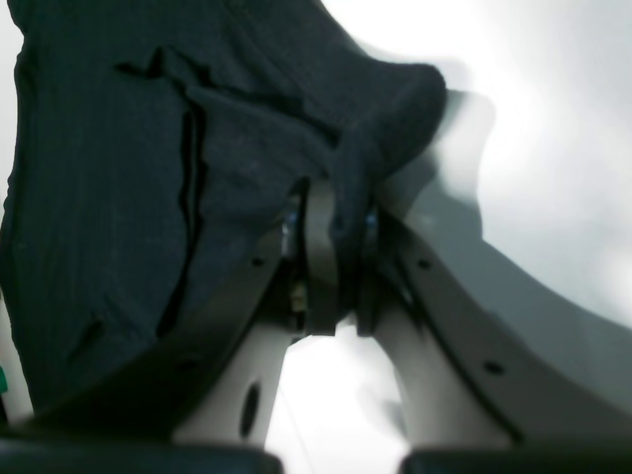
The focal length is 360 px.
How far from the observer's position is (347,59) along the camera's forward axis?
0.116 meters

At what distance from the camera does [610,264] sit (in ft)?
0.254

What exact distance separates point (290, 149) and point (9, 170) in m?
0.489

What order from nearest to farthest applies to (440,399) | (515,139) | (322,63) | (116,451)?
(116,451) → (440,399) → (515,139) → (322,63)

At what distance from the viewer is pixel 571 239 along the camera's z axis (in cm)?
8.2

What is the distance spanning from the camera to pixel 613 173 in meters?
0.075

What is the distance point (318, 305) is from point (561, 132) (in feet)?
0.240

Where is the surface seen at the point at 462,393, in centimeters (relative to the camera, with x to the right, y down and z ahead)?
(2.3, 2.4, 5.4)

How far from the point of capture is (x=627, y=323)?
0.077 m

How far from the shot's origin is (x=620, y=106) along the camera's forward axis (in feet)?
0.240

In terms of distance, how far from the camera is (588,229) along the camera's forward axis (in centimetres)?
7.9

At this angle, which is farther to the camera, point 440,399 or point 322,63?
point 322,63

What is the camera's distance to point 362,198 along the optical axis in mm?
92

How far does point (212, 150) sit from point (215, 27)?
0.051 metres

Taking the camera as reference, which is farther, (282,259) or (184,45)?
(184,45)

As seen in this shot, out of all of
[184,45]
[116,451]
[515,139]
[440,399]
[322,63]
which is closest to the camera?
[116,451]

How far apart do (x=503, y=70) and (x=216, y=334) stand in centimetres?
9.1

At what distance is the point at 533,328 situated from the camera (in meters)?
0.091

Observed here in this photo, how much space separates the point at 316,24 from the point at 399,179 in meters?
0.063

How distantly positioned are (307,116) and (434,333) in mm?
92

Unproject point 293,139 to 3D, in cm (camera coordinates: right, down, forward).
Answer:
(-0.8, -3.5, 13.1)

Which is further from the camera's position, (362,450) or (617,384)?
(362,450)

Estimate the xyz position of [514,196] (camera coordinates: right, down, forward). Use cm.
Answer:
(5.1, -1.0, 9.0)
